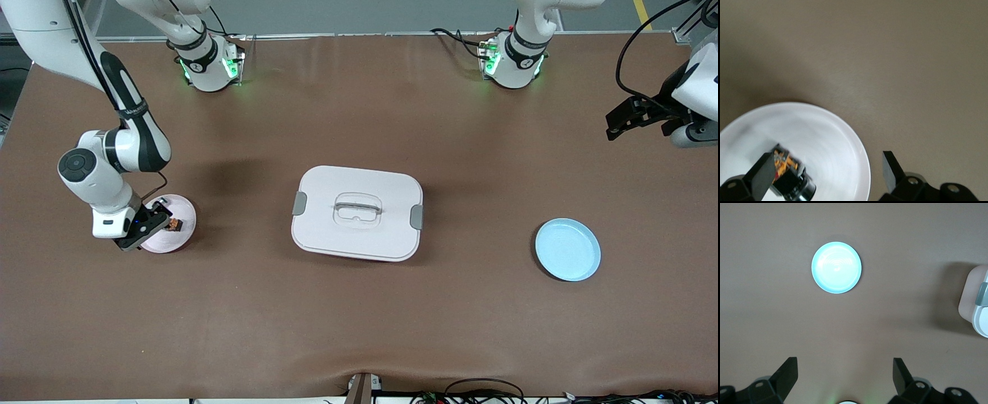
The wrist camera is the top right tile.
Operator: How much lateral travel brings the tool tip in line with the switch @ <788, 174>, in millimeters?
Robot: 41 mm left
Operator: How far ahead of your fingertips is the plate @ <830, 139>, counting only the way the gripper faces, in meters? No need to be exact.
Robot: 0.05 m
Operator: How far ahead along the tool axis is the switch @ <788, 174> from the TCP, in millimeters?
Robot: 17 mm
